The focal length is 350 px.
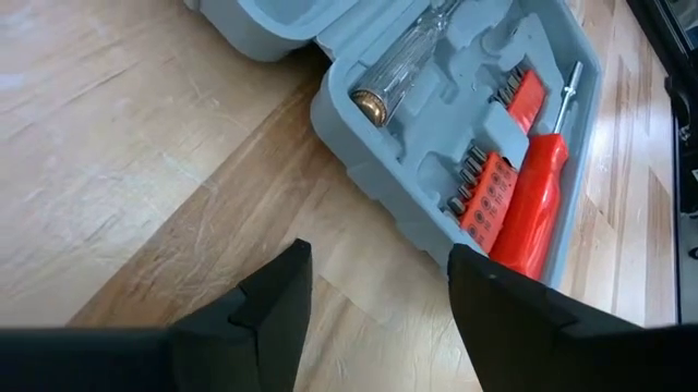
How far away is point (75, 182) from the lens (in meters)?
0.082

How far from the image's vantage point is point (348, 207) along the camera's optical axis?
12.2 centimetres

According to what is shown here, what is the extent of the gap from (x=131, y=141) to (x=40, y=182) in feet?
0.069

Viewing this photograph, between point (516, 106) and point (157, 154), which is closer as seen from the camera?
point (157, 154)

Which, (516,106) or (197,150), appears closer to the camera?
(197,150)

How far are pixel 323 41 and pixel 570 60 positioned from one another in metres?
0.183

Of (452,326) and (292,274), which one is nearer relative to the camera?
(292,274)

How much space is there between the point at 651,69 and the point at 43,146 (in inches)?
21.71

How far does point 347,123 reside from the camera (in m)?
0.100

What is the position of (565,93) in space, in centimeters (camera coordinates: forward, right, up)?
(19.8, 12.1, 6.0)

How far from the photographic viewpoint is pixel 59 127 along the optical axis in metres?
0.083

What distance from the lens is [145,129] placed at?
93mm

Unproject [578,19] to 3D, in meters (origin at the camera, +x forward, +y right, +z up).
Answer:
(0.301, 0.195, 0.156)

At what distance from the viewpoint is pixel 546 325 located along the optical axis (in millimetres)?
60

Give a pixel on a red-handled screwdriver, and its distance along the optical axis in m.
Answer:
[532,207], 0.148 m

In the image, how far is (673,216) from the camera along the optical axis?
32.8cm

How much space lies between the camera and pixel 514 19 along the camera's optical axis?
0.192 metres

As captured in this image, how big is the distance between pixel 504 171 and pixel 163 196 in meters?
0.129
